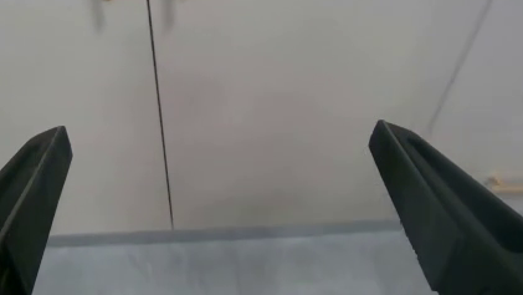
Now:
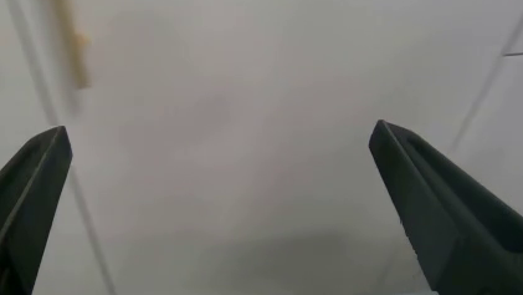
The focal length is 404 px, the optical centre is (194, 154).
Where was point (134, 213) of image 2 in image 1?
[203, 115]
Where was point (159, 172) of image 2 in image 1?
[228, 76]
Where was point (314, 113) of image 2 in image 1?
[351, 29]
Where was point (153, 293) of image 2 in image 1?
[204, 202]
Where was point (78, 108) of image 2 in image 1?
[178, 15]
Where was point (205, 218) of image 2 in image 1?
[257, 124]
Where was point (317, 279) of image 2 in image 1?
[342, 198]
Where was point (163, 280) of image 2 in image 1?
[215, 188]
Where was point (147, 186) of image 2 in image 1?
[217, 89]
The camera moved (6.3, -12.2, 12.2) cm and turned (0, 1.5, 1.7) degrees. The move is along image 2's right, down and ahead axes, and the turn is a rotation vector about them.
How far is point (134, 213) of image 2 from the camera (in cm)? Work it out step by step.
Match in image 1: (203, 115)
Lens distortion: small
Corrected for the turn = (203, 115) rotated by (0, -1.5, -1.7) degrees = (191, 115)
Disparity in y = 115 - 213 = -98 px
Pixels from centre = 115 - 154 = -39 px
Depth = (focal length × move down - pixels from centre × move ahead) / disparity = (404 × (-12.2) - (-39) × 12.2) / (-98) = (-4928.8 - (-475.8)) / (-98) = -4453 / (-98) = 45.4 cm
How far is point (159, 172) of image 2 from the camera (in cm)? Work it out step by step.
Match in image 1: (228, 76)
Lens distortion: small
Corrected for the turn = (228, 76) rotated by (0, -1.5, -1.7) degrees = (215, 75)
Disparity in y = 75 - 172 = -97 px
Pixels from centre = 75 - 154 = -79 px
Depth = (focal length × move down - pixels from centre × move ahead) / disparity = (404 × (-12.2) - (-79) × 12.2) / (-97) = (-4928.8 - (-963.8)) / (-97) = -3965 / (-97) = 40.9 cm
